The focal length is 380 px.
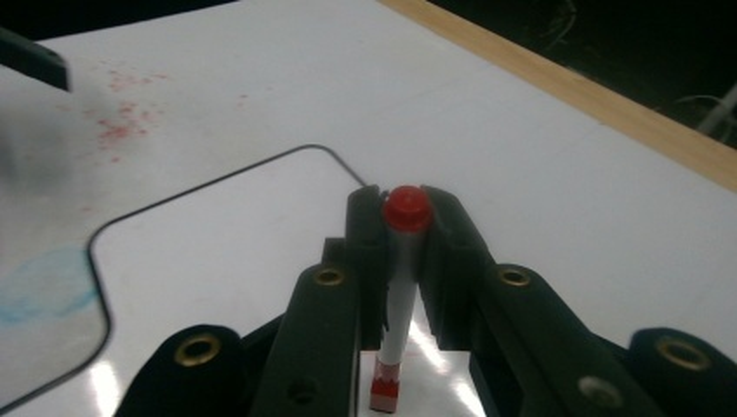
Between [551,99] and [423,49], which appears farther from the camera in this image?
[423,49]

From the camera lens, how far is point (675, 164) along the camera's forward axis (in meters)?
0.290

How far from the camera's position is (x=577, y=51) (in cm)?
167.6

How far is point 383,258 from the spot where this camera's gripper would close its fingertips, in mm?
35

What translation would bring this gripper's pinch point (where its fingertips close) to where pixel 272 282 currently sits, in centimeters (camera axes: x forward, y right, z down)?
(8.8, -6.0, 3.3)

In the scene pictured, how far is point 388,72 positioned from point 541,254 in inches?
8.76

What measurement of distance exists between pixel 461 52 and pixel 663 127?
8.04 inches

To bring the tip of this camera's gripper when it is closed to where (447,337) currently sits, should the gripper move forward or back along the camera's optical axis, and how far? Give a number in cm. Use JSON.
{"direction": "back", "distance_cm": 3.2}

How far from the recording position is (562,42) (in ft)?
5.564

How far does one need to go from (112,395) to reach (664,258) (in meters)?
0.303

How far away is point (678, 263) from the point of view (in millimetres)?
227

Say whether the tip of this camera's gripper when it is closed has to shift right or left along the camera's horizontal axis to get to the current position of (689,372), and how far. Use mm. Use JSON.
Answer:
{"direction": "right", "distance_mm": 35}

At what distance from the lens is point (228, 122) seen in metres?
0.294

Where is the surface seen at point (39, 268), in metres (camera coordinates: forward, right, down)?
(0.203, -0.178, 0.033)

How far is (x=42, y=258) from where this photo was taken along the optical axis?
207mm

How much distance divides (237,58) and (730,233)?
0.413 metres

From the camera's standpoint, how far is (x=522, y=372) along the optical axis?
0.055m

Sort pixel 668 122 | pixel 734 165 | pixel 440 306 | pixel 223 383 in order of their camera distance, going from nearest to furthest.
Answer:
pixel 223 383 < pixel 440 306 < pixel 734 165 < pixel 668 122

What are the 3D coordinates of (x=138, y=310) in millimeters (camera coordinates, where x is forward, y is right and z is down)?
(187, -114, 51)

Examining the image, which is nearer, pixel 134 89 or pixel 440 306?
pixel 440 306

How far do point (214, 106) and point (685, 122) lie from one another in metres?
1.680

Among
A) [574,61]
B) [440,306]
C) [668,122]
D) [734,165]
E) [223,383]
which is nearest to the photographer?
[223,383]

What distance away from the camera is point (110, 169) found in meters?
0.255

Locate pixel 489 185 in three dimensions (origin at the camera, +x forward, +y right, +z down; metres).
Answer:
(0.263, 0.085, -0.016)

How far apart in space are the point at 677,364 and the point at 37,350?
23.6 cm

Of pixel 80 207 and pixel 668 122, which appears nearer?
pixel 80 207

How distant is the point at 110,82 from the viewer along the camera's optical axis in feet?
1.061
